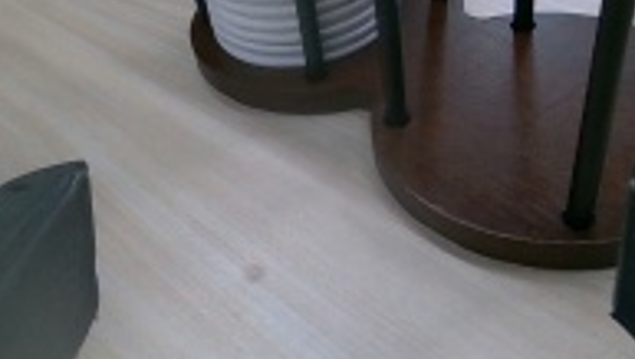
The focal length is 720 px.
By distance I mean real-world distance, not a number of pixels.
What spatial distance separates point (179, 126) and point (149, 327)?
8.5cm

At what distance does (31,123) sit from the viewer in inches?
10.65

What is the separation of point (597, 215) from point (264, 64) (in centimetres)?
12.3

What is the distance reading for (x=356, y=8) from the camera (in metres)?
0.241

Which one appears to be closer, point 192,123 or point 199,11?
point 192,123

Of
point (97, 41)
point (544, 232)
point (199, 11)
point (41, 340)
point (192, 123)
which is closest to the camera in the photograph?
point (41, 340)

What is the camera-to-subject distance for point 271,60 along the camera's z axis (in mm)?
249

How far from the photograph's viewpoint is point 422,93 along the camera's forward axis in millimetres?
233

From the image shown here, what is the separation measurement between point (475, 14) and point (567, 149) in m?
0.094

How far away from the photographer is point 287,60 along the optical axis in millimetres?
248

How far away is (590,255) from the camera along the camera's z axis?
0.605ft

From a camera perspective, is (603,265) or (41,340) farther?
(603,265)

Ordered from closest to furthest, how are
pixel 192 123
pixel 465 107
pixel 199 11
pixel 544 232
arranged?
pixel 544 232, pixel 465 107, pixel 192 123, pixel 199 11

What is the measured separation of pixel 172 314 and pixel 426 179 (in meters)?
0.080

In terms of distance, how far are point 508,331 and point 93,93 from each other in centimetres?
18.3

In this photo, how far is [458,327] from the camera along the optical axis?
0.594 feet

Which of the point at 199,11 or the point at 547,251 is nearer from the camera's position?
the point at 547,251

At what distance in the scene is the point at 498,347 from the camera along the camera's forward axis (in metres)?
0.176

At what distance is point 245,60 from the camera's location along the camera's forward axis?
0.842 ft

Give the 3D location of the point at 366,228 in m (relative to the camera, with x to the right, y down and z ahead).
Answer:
(0.014, 0.014, 0.209)

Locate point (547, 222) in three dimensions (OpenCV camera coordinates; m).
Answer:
(0.060, 0.011, 0.188)

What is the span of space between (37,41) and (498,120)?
8.27 inches

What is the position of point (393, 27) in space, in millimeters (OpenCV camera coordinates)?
(21, -43, 201)
